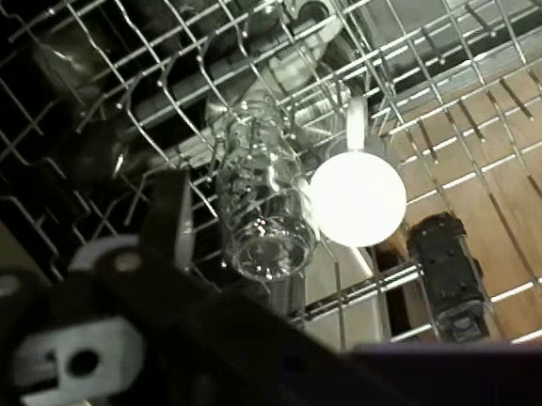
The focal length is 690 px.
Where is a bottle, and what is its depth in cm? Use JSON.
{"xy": [262, 204], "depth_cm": 53.5}
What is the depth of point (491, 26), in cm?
61.7
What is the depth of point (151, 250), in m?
0.119
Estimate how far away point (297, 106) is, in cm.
64.4
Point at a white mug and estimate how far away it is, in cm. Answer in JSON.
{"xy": [357, 199], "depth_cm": 57.0}
